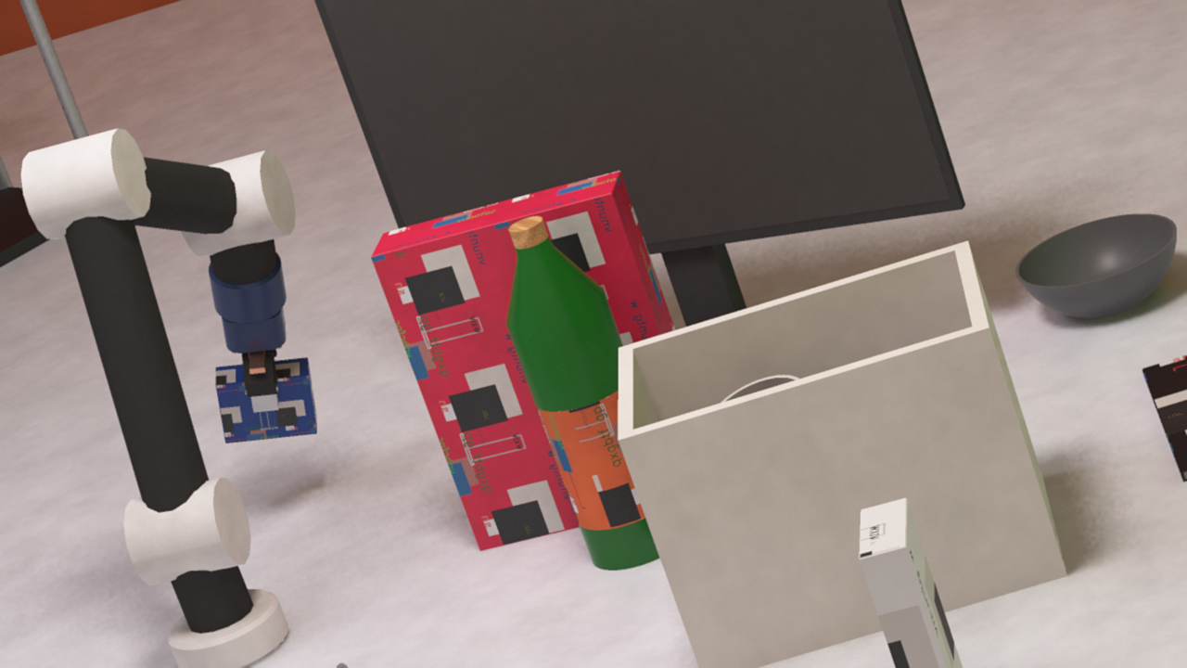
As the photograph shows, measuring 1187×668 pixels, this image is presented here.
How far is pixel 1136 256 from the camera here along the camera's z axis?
3.66 meters

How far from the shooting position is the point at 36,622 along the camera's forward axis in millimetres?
3762

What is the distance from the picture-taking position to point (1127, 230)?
3.66m

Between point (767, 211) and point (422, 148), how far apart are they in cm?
35.3

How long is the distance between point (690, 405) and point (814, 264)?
2.307 ft

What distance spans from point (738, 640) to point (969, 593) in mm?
186

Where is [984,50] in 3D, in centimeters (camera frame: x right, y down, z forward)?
(43.3, -31.4, 441.5)

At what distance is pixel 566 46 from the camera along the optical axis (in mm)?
3677

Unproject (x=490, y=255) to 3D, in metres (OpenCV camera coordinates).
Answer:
(-0.090, -0.068, 3.453)

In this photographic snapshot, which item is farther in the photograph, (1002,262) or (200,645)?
(1002,262)

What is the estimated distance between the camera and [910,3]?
183.75 inches

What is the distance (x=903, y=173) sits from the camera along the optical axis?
3.59 meters

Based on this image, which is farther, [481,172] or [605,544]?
[481,172]

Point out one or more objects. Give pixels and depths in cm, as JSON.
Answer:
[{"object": "bowl", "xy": [1100, 264], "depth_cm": 367.0}, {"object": "bottle", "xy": [577, 393], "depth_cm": 336.8}]

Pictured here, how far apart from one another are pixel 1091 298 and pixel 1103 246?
13.3 cm

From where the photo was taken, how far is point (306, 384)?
3.75 meters

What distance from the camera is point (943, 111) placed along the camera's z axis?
426.8cm
